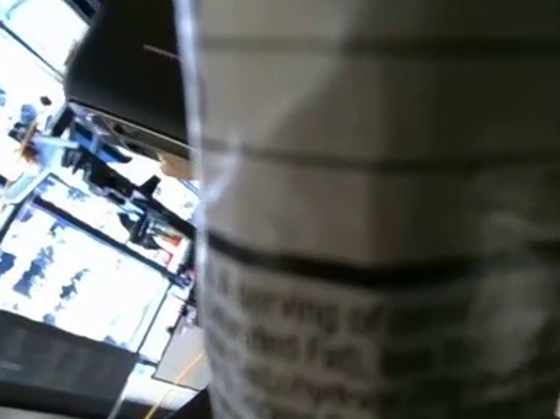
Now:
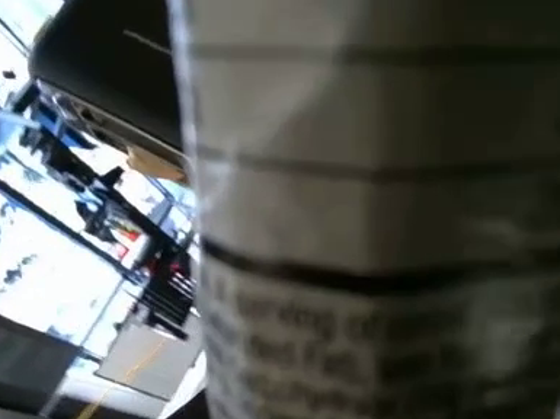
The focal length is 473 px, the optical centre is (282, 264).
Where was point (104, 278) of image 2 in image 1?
[152, 285]
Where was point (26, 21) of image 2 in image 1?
[55, 47]
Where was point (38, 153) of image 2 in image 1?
[79, 171]
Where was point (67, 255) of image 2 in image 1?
[116, 266]
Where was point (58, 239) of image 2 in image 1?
[106, 252]
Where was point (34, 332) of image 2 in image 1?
[92, 342]
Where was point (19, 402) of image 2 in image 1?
[89, 410]
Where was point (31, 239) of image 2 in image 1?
[81, 255]
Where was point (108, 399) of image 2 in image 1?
[167, 401]
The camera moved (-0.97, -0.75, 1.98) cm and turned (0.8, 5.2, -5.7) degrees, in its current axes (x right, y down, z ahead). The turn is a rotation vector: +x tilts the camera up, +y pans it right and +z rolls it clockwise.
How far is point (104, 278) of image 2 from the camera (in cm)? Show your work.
In image 1: (152, 285)
Lens distortion: small
With the camera's turn undone = (152, 285) rotated by (-0.8, -5.2, 5.7) degrees = (103, 277)
Disparity in x = 103 - 104 = -1 px, too small to triangulate
Depth by eye ≈ 354.0 cm
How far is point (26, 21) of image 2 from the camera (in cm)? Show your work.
In image 1: (55, 47)
Lens distortion: small
With the camera's turn undone = (55, 47) rotated by (-0.8, -5.2, 5.7) degrees = (25, 20)
Disparity in x = 25 - 26 = -1 px, too small to triangulate
Depth by eye ≈ 272.6 cm
